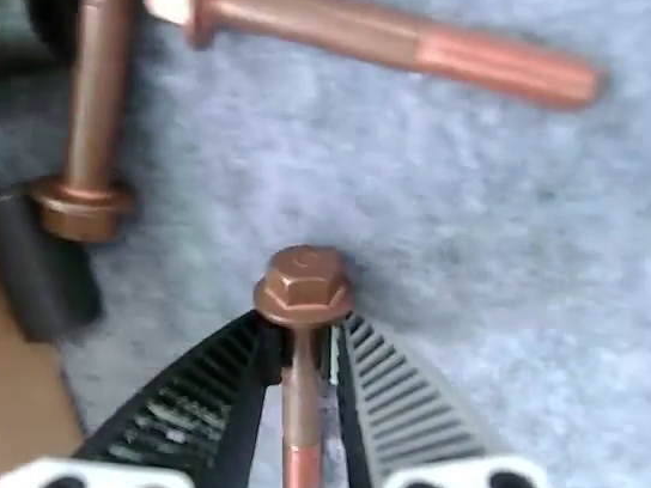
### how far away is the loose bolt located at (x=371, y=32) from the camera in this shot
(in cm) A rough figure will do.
Close to 9 cm.

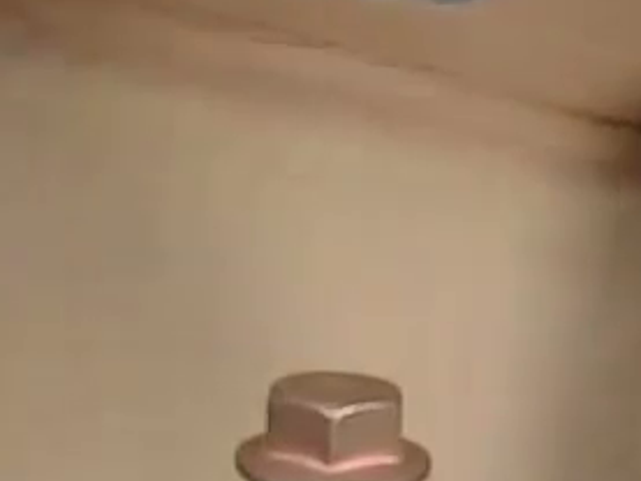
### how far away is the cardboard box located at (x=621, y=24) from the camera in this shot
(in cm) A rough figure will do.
Close to 19 cm.

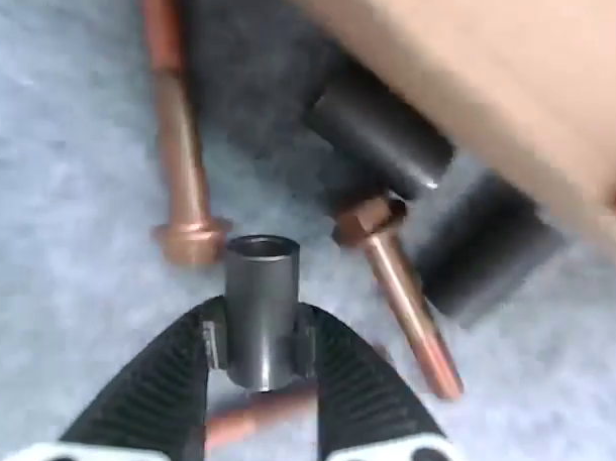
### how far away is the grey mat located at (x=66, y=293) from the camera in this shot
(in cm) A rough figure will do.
Close to 14 cm.

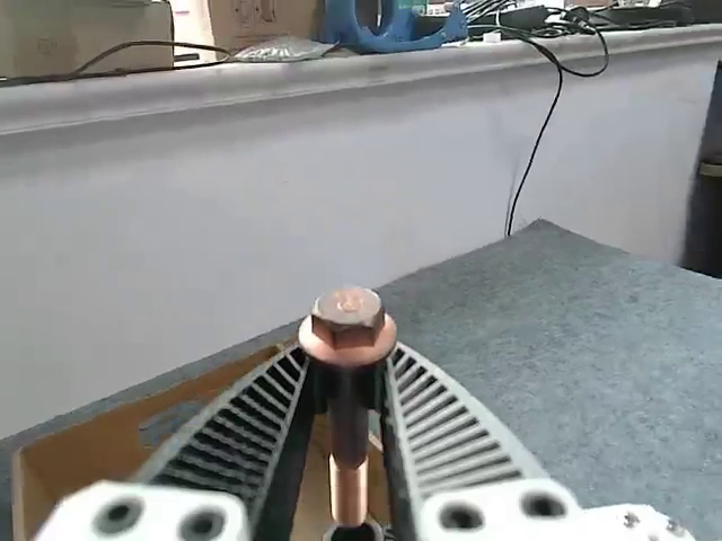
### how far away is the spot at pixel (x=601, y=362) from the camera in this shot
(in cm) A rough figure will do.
Close to 48 cm.

